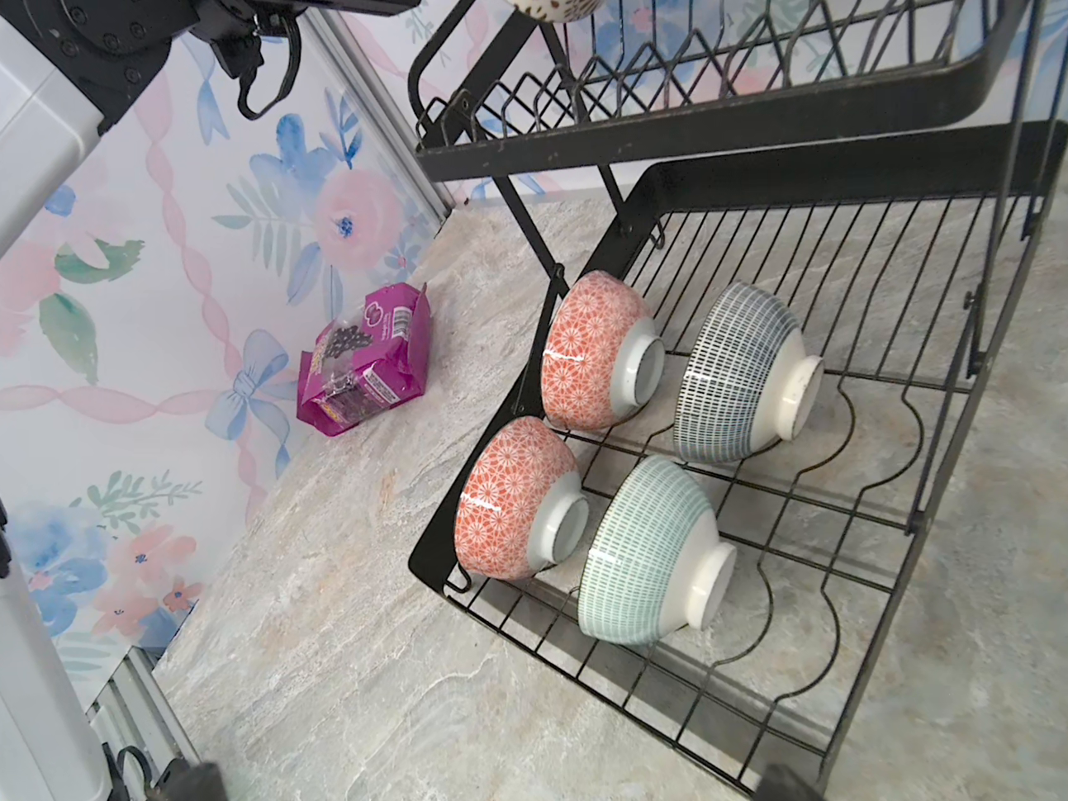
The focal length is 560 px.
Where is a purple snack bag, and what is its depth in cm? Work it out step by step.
Pixel: (362, 373)
Endpoints: (297, 391), (428, 328)
Size in pixels = sqrt((428 - 297)**2 + (391 - 328)**2) = 145 px
True size ~ 17.1 cm
Distance = focal length * true size / size in pixels = 560 * 17.1 / 145 = 66.0 cm
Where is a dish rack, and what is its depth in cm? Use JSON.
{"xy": [890, 233], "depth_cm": 42.2}
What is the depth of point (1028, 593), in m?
0.293
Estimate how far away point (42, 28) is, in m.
0.259
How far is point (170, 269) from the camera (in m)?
0.634
